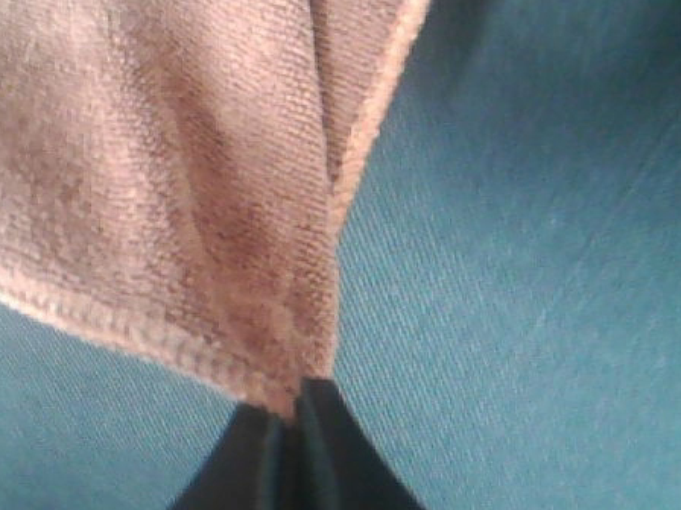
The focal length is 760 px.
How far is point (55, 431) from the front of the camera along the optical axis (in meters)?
0.269

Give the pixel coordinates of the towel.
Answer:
[90, 116]

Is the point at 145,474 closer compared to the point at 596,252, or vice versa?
the point at 596,252

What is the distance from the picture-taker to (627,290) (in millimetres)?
206

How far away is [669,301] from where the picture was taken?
0.205 m

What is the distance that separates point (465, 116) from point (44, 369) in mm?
163

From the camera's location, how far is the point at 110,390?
0.255 metres

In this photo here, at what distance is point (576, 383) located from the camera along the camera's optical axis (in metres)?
0.224

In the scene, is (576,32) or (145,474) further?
(145,474)

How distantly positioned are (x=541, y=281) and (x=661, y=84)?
0.059 metres

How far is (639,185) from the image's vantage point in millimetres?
192

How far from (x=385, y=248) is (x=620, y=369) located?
0.073 m

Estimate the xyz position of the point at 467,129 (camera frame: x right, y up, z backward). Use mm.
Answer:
(31, 31, -190)

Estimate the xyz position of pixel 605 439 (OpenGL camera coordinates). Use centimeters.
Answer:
(7.7, -5.4, -23.1)

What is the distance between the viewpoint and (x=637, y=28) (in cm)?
17.1

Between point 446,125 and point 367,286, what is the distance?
5.3cm

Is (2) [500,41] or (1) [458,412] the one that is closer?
(2) [500,41]

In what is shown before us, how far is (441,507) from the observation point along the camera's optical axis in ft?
0.855
